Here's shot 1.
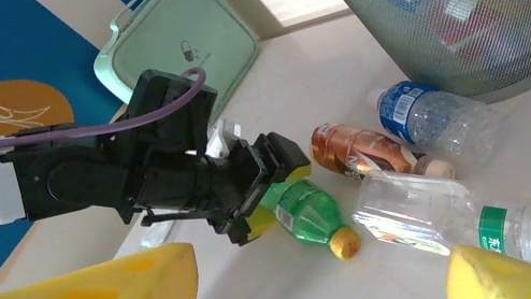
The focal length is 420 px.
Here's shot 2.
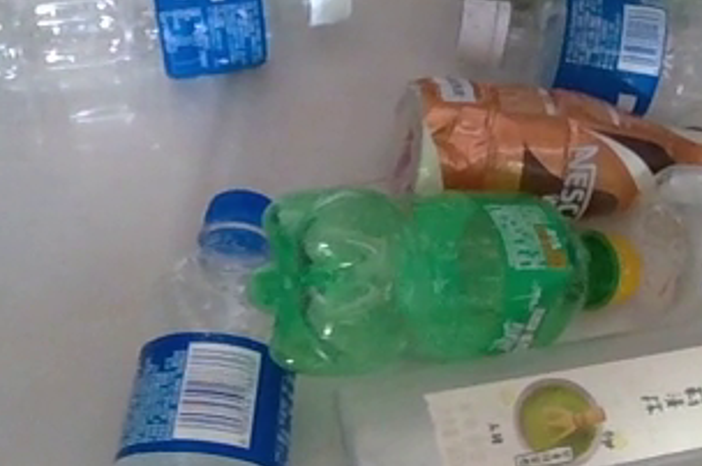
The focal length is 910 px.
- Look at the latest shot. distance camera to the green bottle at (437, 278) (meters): 0.29
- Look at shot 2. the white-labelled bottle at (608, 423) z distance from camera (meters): 0.30
